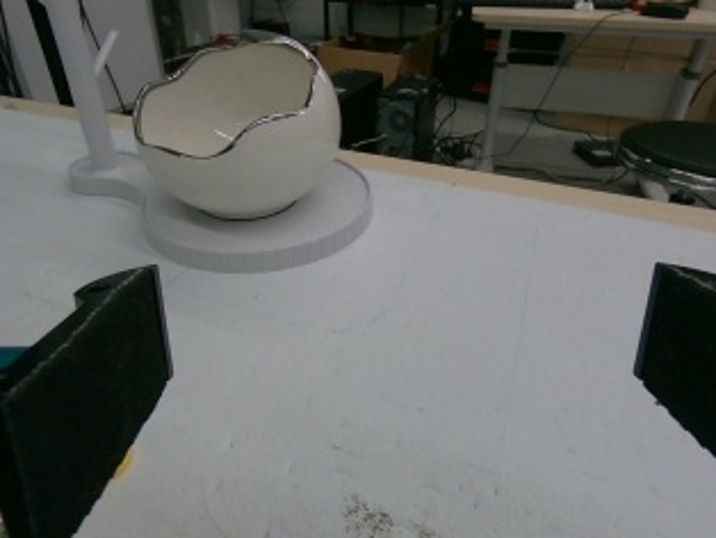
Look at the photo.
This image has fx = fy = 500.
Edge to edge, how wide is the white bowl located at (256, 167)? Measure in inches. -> Around 4.8 inches, I'd say.
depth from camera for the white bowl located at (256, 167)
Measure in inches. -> I'd say 11.3 inches.
